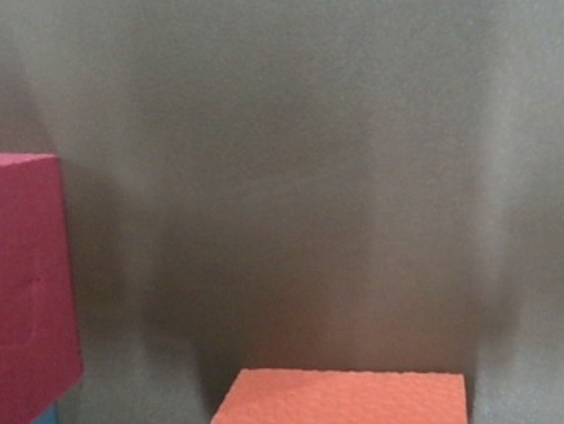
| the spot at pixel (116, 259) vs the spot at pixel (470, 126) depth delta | 2.4 centimetres |
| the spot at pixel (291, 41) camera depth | 15.3 centimetres |
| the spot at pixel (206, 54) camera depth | 15.7 centimetres |
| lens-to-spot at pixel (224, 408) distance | 15.1 centimetres |
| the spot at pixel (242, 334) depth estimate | 17.0 centimetres |
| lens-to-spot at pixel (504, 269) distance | 15.3 centimetres |
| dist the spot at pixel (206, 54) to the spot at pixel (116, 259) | 5.8 centimetres |
